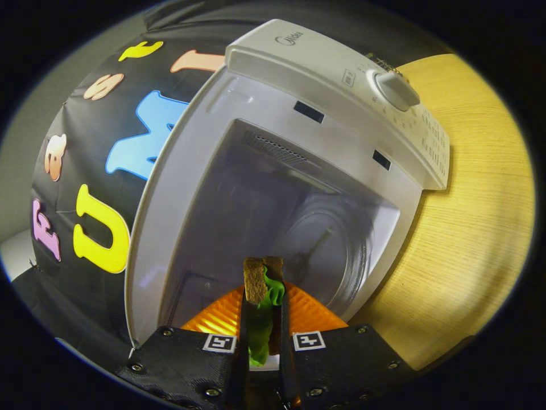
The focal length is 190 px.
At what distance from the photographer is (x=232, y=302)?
10.3 cm

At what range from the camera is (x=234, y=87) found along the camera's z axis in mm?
93

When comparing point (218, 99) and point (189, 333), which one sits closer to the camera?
point (189, 333)

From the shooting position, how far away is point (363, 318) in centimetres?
16.3

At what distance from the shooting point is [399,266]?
0.539 feet

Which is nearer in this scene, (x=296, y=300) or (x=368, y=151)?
(x=296, y=300)

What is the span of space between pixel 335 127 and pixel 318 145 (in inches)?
0.92

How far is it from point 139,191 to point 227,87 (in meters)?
0.542

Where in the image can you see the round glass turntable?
[333,245]

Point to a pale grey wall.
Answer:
[17,165]

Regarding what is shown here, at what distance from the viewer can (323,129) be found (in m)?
0.118

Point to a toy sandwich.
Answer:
(260,285)

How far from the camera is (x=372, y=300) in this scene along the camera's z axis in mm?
168

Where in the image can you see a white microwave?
[350, 74]

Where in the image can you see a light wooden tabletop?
(470, 228)

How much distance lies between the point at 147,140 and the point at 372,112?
60.1 cm

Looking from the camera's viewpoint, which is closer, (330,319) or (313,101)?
(330,319)

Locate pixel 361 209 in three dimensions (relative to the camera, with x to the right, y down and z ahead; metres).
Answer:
(0.102, 0.005, 0.198)

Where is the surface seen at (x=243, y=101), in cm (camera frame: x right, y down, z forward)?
(-1.7, -7.3, 9.7)

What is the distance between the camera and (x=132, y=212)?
0.471 m

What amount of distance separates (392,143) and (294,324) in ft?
0.525

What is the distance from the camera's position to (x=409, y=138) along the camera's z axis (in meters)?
0.108
